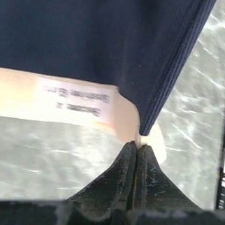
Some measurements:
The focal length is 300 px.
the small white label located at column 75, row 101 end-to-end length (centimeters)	5.9
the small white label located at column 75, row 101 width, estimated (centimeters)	3.1
